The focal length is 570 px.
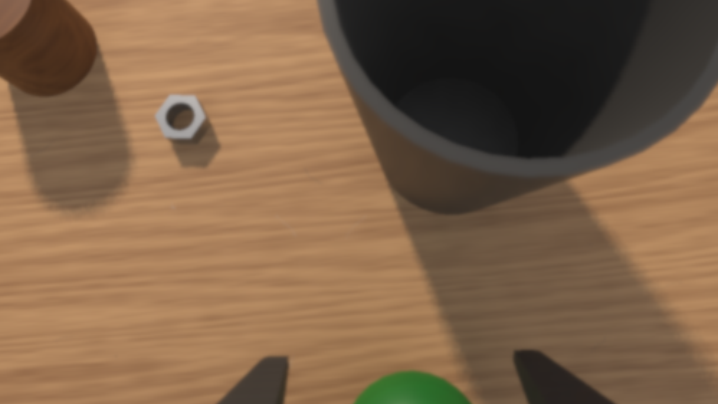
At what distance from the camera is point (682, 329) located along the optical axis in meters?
0.195

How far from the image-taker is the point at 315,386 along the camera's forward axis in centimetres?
19.5

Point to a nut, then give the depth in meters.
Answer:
(177, 107), 0.209 meters

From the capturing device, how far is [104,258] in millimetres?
205

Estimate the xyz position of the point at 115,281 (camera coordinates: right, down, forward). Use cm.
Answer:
(-8.6, 2.8, 20.3)

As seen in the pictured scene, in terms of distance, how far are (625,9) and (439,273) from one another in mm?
103

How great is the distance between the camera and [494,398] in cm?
19.2

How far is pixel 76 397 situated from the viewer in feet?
0.644

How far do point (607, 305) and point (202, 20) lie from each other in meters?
0.181

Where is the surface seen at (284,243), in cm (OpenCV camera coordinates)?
(-2.7, 1.5, 20.4)

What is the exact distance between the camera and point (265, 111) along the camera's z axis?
21.3 centimetres

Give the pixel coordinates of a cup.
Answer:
(524, 52)

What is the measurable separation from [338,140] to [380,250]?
43 mm

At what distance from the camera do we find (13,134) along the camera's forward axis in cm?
21.4

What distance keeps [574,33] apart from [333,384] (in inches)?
5.20

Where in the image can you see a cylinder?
(6, 17)

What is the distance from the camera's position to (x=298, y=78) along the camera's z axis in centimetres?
21.5
